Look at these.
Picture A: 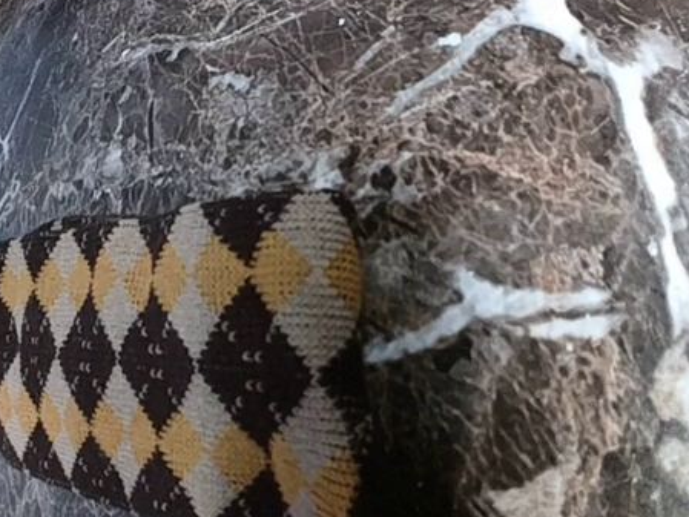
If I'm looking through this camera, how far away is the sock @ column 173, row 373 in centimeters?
11.2 cm
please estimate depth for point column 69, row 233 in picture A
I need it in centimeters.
14.0 cm
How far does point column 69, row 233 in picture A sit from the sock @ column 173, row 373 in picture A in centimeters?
6.1 cm
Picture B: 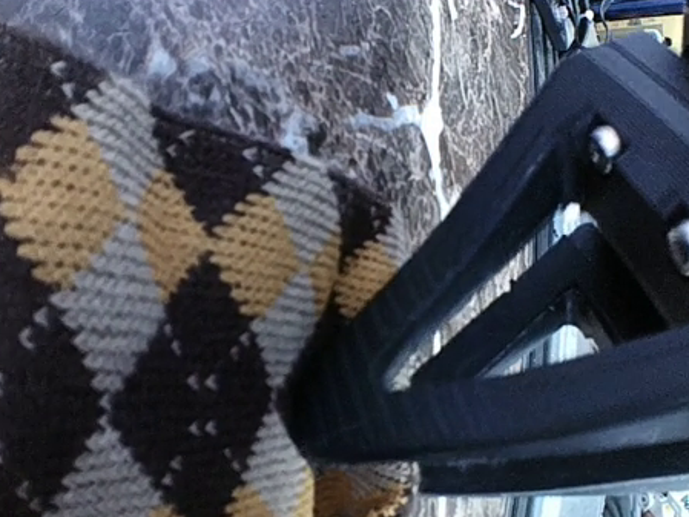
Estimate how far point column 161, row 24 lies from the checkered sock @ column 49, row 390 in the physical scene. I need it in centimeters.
5.4 cm
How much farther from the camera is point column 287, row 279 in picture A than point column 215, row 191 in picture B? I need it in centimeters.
3.6 cm
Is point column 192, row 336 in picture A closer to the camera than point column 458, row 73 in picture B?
yes
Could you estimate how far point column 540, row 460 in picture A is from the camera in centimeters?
8.8 cm
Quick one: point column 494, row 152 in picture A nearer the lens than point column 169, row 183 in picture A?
yes
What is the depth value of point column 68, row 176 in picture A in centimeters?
16.8 cm
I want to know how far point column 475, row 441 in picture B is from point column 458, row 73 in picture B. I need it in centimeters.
13.7 cm
